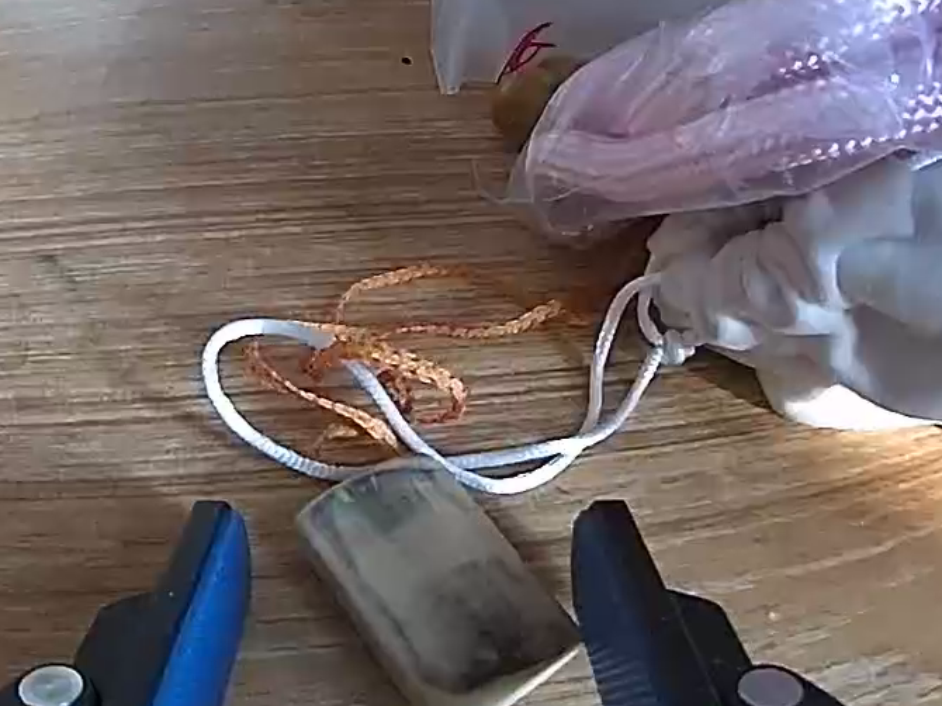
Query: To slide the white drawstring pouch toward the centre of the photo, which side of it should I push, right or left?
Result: right
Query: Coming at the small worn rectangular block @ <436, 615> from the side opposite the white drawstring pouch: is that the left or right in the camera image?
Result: left
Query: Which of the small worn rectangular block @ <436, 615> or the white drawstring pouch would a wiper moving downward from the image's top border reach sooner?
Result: the white drawstring pouch
